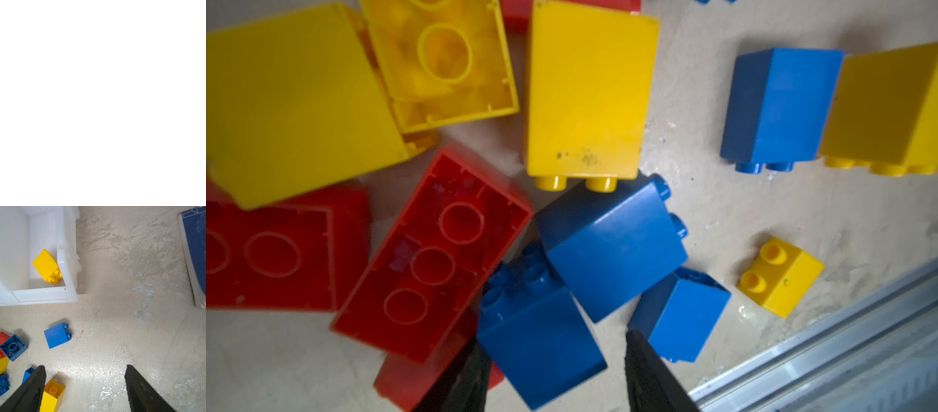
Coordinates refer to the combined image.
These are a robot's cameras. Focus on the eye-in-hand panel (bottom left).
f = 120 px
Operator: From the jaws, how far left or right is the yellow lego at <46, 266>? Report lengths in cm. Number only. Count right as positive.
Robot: -6
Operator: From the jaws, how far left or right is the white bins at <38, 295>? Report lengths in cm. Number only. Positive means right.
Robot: -7
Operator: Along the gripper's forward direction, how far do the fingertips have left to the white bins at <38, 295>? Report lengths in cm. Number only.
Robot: 11
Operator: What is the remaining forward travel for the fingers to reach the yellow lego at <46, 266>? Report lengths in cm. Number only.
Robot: 13
